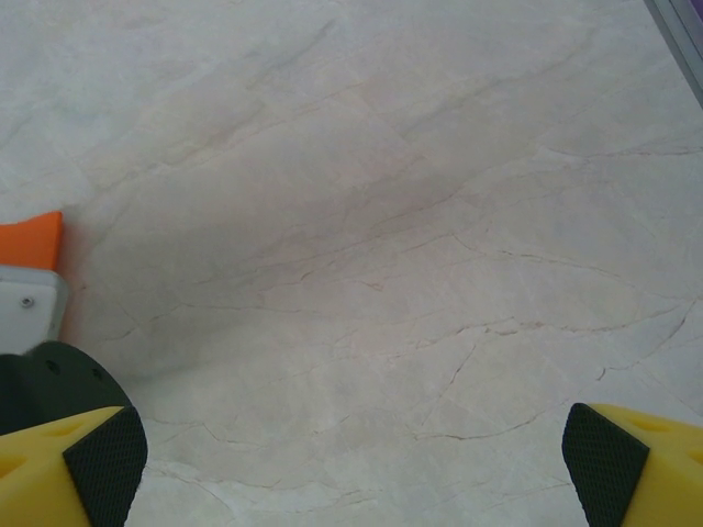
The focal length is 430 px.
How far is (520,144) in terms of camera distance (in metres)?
0.316

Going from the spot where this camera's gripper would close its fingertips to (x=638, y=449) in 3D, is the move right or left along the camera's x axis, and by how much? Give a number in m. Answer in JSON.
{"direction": "right", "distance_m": 0.047}

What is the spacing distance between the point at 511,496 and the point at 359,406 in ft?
0.345

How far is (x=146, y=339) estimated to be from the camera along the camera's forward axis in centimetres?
31.4

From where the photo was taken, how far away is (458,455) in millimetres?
268

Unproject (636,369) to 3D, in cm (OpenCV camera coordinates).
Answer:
(18.1, 6.5, 26.7)

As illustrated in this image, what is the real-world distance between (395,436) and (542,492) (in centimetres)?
9.2

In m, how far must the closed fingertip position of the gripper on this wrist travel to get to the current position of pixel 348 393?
0.200

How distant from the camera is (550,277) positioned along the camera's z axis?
28.9cm

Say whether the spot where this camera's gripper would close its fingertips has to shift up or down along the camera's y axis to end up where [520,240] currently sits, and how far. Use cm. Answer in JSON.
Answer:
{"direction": "up", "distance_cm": 5.2}

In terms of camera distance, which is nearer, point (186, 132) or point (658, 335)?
point (658, 335)

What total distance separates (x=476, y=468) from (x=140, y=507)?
0.726 ft

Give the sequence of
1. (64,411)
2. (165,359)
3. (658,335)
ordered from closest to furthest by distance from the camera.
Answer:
1. (64,411)
2. (658,335)
3. (165,359)

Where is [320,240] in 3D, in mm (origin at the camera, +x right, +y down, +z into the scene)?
(-19, -18, 316)

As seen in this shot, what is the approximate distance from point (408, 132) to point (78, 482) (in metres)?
0.306

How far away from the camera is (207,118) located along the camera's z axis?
0.357 m

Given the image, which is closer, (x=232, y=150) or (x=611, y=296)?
(x=611, y=296)

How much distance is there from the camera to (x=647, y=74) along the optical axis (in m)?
0.317

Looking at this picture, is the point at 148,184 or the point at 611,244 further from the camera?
the point at 148,184

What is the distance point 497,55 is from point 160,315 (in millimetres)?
327

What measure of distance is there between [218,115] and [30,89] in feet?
0.619

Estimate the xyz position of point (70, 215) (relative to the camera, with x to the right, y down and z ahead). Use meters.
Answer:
(-0.225, -0.040, 0.349)

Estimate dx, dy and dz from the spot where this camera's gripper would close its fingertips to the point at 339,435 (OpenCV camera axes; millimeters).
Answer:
(-6, 76, 188)

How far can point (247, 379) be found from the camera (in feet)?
0.975

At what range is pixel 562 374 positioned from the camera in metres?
0.272

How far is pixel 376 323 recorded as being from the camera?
0.970 ft

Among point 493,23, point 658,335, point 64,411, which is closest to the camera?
point 64,411
